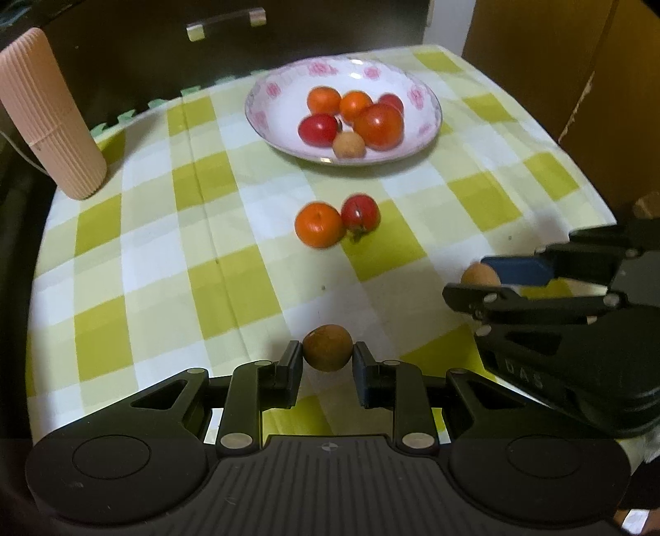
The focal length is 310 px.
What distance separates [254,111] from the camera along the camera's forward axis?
24.2 centimetres

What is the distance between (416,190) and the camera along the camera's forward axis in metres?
0.24

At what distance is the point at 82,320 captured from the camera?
0.18 m

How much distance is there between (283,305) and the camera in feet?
0.64

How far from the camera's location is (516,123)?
0.28 m

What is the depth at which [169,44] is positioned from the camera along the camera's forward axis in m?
0.24

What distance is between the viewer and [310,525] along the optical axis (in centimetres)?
3.8

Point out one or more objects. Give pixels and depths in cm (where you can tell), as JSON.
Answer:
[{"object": "orange fruit", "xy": [318, 224], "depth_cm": 19.8}, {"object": "tall pink ribbed cylinder", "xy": [47, 115]}, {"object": "dark brown round fruit", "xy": [327, 347], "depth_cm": 14.0}, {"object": "white flowered bowl", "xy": [264, 88], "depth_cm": 25.8}, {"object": "red fruit", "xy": [360, 212], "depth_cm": 20.4}]

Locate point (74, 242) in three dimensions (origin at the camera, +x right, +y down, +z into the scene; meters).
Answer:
(-0.232, -0.033, 0.210)

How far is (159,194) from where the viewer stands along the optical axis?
0.766 ft

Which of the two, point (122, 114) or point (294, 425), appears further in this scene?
point (122, 114)

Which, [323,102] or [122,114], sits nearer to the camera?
[323,102]

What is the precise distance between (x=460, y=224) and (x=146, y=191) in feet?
0.89

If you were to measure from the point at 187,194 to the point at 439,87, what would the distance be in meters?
0.31

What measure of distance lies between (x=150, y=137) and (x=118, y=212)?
0.10 m

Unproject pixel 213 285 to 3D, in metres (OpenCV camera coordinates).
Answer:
(-0.079, 0.004, 0.200)

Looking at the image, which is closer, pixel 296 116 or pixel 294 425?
pixel 294 425

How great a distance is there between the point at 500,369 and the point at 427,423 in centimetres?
6.8
